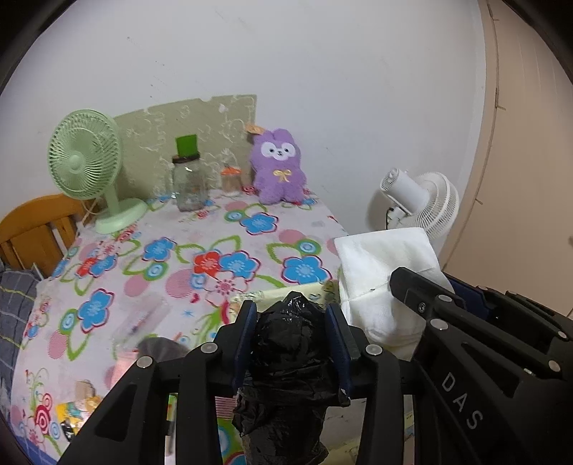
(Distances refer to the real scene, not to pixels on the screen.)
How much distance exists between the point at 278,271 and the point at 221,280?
0.302ft

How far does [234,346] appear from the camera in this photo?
0.257 ft

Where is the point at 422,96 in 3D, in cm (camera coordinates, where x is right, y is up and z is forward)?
(50.3, 58.1, 56.3)

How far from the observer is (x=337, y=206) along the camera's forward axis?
2.569 feet

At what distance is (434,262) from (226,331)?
0.433 feet

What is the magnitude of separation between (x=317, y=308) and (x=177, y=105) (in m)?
0.629

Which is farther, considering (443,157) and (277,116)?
(443,157)

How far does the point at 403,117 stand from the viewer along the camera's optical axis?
0.614m

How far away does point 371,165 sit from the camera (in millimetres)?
711

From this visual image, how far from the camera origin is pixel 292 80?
0.488m

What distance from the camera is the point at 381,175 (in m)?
0.745

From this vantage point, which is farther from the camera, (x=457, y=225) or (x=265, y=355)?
(x=457, y=225)

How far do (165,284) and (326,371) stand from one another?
31.0 centimetres

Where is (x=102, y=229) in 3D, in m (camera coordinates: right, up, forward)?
(-0.479, 0.052, 0.416)

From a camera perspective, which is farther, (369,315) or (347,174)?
(347,174)

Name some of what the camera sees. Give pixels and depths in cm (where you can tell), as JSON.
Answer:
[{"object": "green desk fan", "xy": [85, 160]}, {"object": "counter", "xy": [161, 285], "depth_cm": 31.0}, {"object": "crumpled black plastic bag", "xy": [287, 358], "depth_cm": 9.2}, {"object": "small orange-lidded jar", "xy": [230, 179], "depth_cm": 54.3}]

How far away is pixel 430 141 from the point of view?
691 millimetres

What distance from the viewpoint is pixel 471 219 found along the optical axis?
2.734ft
